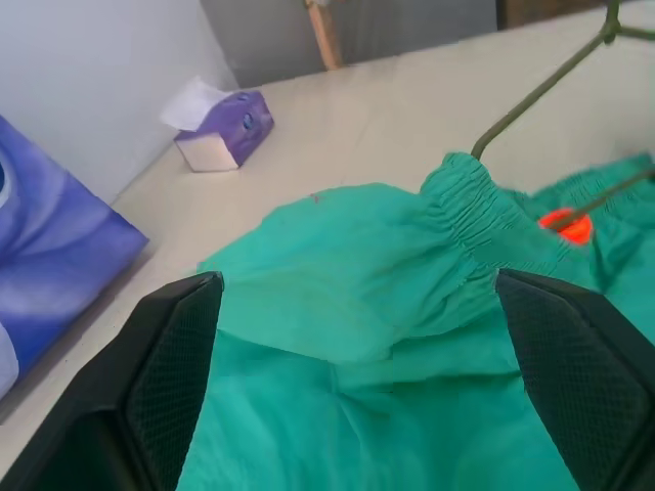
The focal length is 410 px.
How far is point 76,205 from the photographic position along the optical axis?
0.405m

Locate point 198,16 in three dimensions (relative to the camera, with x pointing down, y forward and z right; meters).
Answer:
(-0.446, 0.770, -0.254)

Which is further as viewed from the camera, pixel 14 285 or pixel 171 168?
pixel 171 168

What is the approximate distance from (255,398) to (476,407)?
11.7 centimetres

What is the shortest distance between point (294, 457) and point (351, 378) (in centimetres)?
5.1

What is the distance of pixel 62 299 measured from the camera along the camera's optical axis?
37.8 centimetres

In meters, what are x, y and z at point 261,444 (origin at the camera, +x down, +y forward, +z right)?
(0.105, 0.212, -0.036)

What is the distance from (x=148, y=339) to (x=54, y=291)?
386 millimetres

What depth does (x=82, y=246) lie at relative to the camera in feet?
1.311

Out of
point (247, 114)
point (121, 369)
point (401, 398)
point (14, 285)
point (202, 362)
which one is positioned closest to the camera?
point (121, 369)

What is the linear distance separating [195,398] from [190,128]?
1.746 feet

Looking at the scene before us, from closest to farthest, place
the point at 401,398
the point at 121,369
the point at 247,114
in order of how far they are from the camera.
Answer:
the point at 121,369, the point at 401,398, the point at 247,114

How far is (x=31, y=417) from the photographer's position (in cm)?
34.1

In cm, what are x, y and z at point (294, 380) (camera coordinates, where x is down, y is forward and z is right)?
(7.3, 22.0, -1.9)

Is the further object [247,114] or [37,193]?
[247,114]

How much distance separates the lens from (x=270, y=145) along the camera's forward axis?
1.847 feet

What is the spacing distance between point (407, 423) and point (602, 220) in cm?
17.7

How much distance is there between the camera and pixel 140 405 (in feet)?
0.198

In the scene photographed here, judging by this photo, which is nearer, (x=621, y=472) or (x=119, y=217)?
(x=621, y=472)

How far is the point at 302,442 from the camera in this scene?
0.207 m

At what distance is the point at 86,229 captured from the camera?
1.331ft

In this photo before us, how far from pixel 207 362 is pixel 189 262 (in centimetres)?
35.6

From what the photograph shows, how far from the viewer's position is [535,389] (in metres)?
0.087
